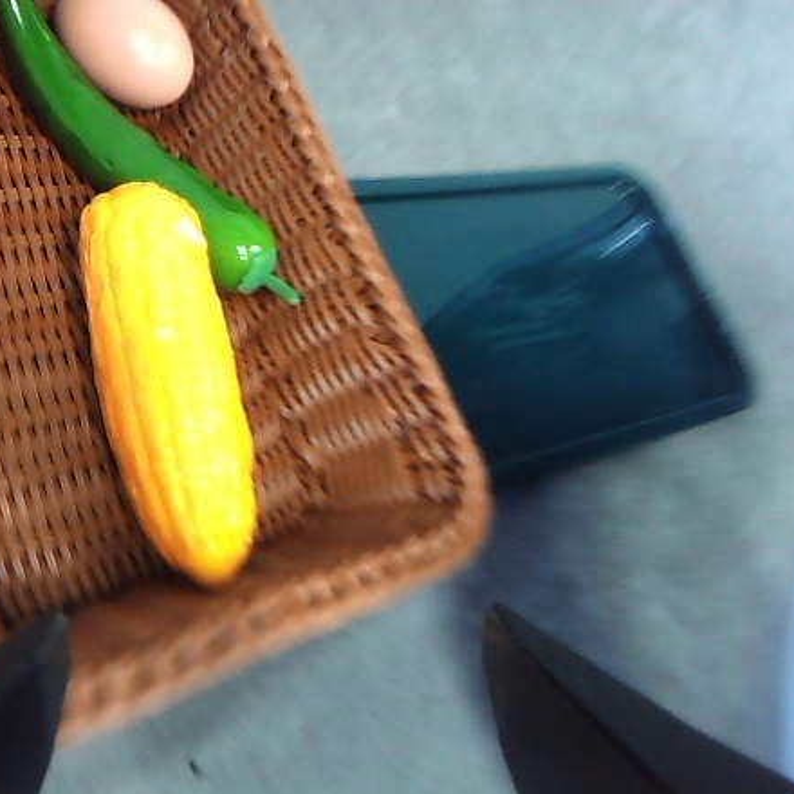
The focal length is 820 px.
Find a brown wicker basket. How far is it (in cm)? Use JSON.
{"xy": [410, 524], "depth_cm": 28.0}
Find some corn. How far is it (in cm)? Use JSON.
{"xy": [166, 379], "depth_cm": 26.0}
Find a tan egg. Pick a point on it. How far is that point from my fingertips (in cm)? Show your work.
Where the fingertips would meet: at (285, 631), depth: about 12.3 cm
Tan egg: at (125, 44), depth: about 32.6 cm
Ahead = object depth - fingertip depth = 32.6 - 12.3 = 20.3 cm
Right of the fingertips: about -6.2 cm
Down from the fingertips: about -18.4 cm
Total distance = sqrt(ahead^2 + right^2 + down^2) = sqrt(20.3^2 + (-6.2)^2 + (-18.4)^2) = 28.1 cm
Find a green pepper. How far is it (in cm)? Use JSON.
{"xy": [141, 152], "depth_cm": 31.8}
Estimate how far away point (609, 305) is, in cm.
45.4
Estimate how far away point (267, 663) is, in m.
0.298
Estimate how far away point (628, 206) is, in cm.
49.8
